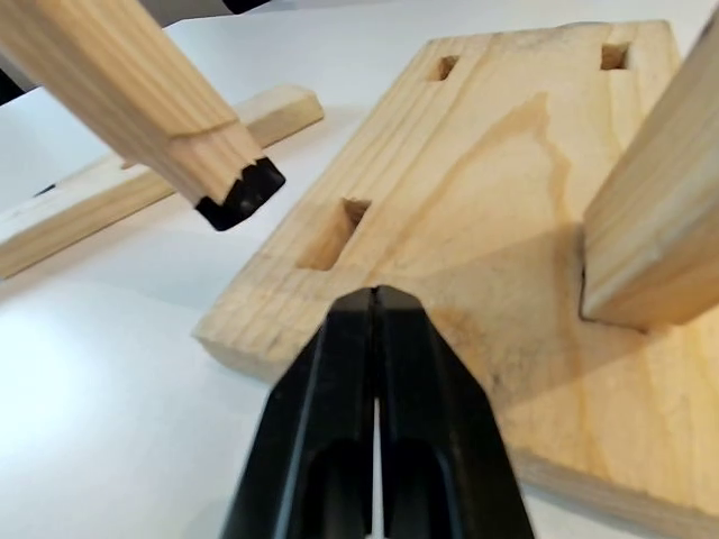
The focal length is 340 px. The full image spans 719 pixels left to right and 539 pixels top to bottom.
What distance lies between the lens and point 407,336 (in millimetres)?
74

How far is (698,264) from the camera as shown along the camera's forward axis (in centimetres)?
6.4

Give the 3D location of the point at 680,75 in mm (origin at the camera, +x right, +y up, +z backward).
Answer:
(65, 43, -68)

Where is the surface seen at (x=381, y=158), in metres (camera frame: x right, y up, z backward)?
(0.008, 0.057, -0.154)

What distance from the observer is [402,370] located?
0.066 meters

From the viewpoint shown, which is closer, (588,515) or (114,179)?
(588,515)

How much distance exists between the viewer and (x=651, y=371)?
0.255 ft

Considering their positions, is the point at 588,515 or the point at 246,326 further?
the point at 246,326

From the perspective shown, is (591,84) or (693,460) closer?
(693,460)

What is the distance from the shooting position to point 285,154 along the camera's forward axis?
0.231 metres

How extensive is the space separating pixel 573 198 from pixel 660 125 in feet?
0.139

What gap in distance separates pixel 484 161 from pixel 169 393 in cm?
14.8

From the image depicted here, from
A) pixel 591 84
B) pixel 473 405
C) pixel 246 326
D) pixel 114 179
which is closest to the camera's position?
pixel 473 405

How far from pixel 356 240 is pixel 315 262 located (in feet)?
0.061

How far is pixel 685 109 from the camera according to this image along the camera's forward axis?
6.4cm

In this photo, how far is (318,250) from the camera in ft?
0.431

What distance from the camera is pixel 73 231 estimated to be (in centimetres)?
20.4

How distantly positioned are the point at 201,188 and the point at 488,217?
0.095 metres

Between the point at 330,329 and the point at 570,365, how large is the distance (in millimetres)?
58

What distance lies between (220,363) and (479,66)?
0.199 meters

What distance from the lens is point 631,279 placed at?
0.072 metres

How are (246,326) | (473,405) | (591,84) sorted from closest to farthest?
1. (473,405)
2. (246,326)
3. (591,84)

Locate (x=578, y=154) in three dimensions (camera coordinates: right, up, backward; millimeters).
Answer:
(79, 48, -127)
